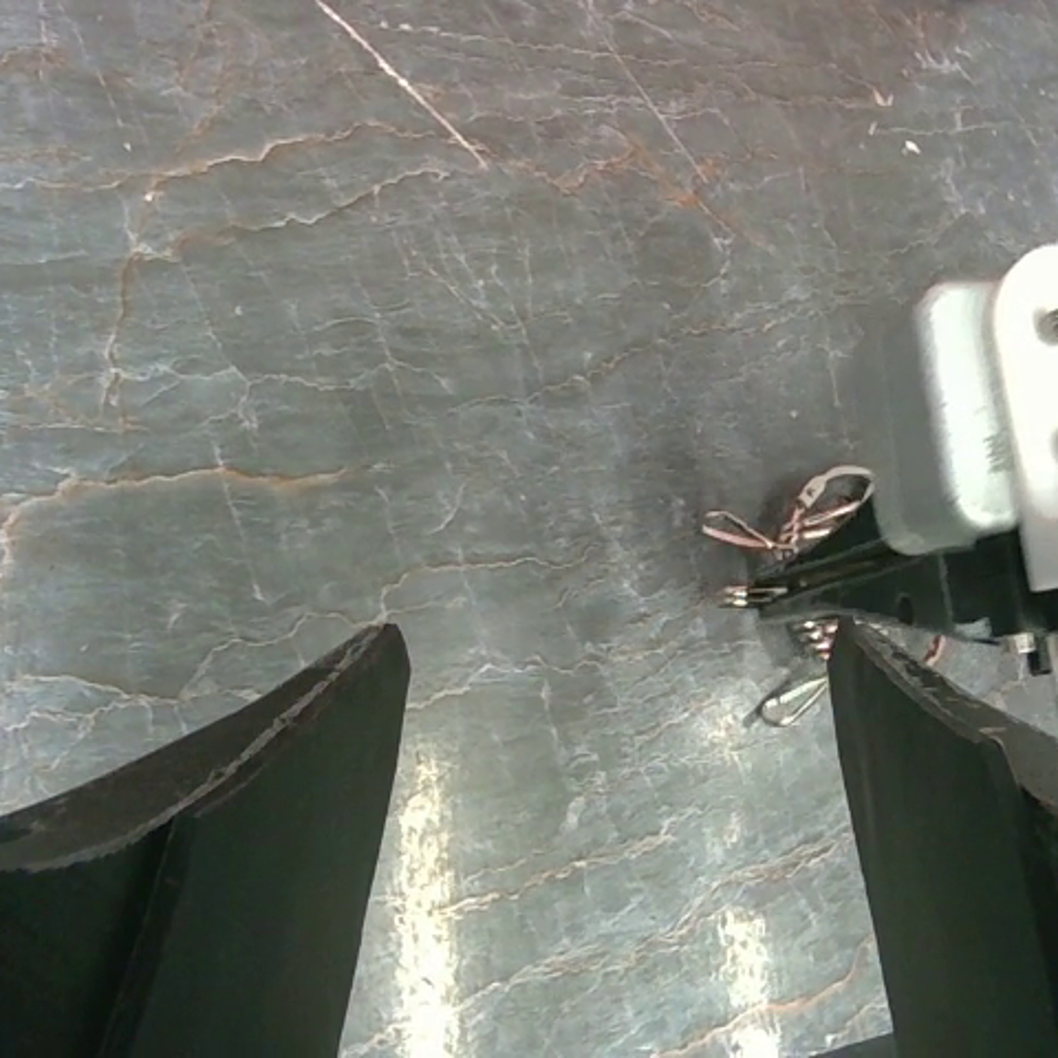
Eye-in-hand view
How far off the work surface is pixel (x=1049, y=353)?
6.9 inches
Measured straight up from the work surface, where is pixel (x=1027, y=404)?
6.8 inches
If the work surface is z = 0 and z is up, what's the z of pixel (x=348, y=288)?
0.0 inches
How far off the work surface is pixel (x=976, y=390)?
6.7 inches
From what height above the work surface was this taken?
10.3 inches
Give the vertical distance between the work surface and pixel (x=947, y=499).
6.4 inches
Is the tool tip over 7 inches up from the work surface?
No
